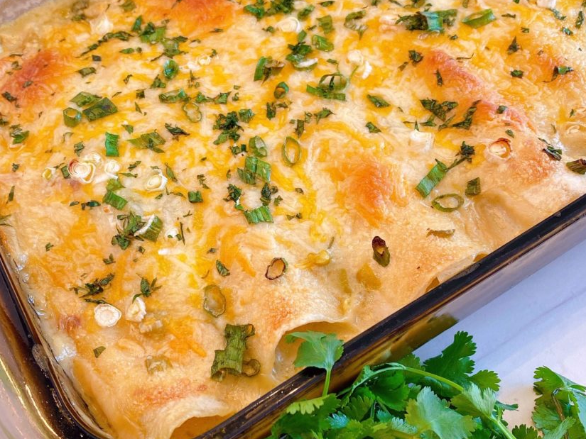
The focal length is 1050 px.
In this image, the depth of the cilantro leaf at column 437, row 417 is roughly 34.8 centimeters.
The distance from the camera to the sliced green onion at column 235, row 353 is 38.3 centimeters.
